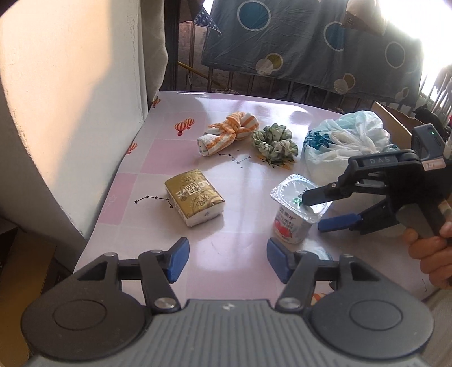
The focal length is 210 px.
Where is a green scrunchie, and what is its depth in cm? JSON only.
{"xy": [273, 143], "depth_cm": 37.2}
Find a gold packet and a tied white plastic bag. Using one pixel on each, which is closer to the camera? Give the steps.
Gold packet: at (197, 200), depth ≈ 26.5 cm
Tied white plastic bag: at (358, 133), depth ≈ 30.8 cm
Compare the depths: 26.5 < 30.8
Closer to the camera: gold packet
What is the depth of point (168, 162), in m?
0.352
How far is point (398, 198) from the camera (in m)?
0.162
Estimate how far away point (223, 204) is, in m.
0.276
